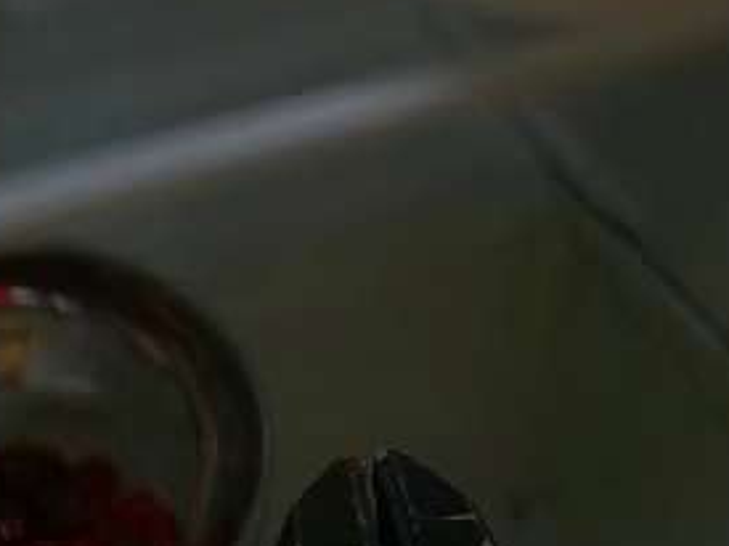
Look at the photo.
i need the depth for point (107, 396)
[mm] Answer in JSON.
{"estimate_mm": 346}
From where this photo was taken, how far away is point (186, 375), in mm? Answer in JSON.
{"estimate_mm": 346}
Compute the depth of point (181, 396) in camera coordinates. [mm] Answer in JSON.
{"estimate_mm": 346}
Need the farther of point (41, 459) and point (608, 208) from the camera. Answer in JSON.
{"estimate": "point (608, 208)"}
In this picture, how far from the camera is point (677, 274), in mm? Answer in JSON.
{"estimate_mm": 475}
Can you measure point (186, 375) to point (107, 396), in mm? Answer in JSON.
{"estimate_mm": 28}
